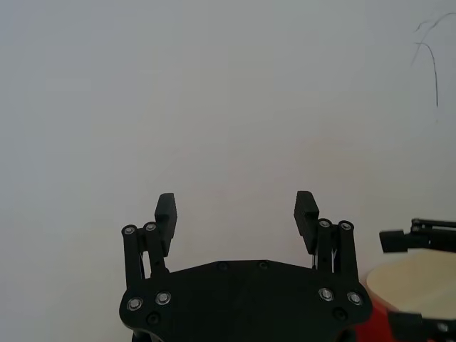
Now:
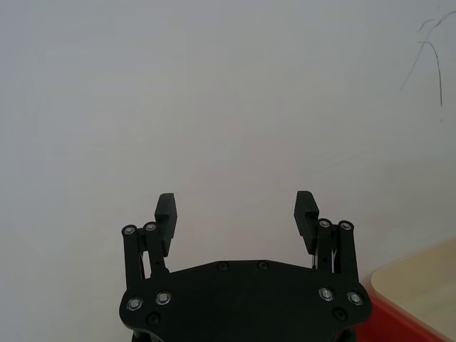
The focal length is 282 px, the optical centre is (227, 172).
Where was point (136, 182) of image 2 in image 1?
[132, 181]
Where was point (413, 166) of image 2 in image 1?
[409, 166]
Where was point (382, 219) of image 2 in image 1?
[378, 219]
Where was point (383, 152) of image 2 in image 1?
[379, 153]
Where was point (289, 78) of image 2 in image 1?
[286, 77]
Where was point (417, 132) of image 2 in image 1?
[413, 133]
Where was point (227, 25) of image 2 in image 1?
[225, 24]
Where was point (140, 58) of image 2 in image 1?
[137, 56]
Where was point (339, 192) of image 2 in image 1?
[335, 191]
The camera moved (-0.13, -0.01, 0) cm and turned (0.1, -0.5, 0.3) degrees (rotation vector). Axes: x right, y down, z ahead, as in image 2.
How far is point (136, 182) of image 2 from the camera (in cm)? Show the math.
Same point in image 1: (132, 181)
Lens distortion: small
With the camera's turn undone = (132, 181) rotated by (-0.1, 0.5, -0.3) degrees = (135, 182)
Disparity in x = 135 - 136 = -1 px, too small to triangulate
Depth by eye ≈ 36.2 cm
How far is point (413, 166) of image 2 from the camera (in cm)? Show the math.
Same point in image 1: (409, 166)
Lens distortion: small
With the camera's turn undone = (409, 166) rotated by (-0.1, 0.5, -0.3) degrees = (412, 165)
Disparity in x = 412 - 413 = -1 px, too small to triangulate
Depth by eye ≈ 46.4 cm
